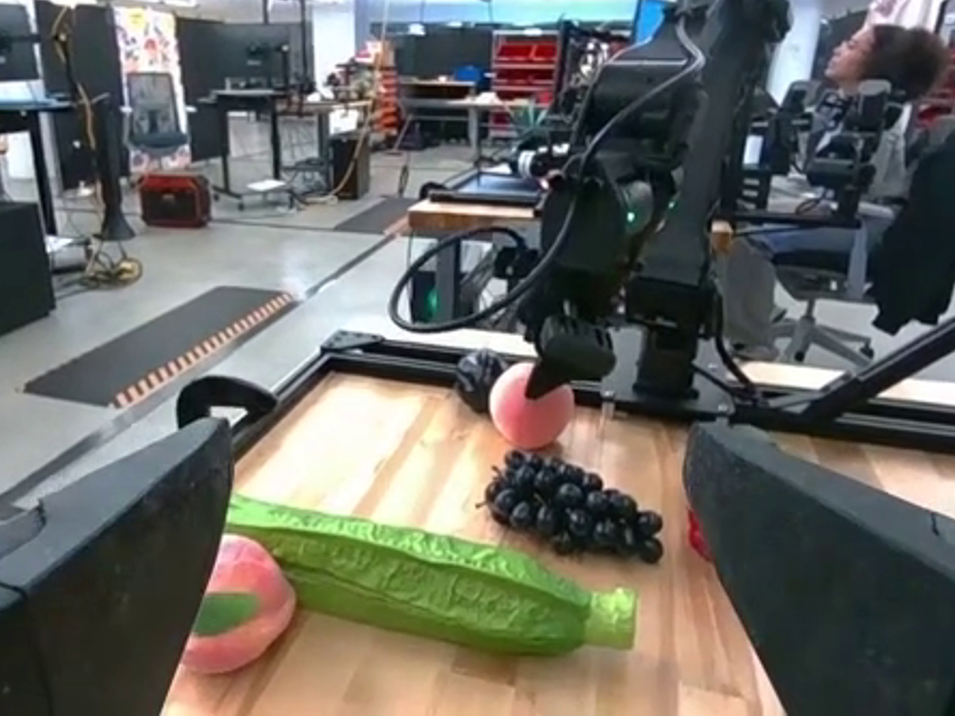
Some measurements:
With respect to the fingers, the fruit at (403, 579) is located on the left.
Along the tool axis, the fruit at (403, 579) sits beyond the tool tip by 0.25 m.
In the gripper's camera frame, the direction toward the fruit at (403, 579) is down.
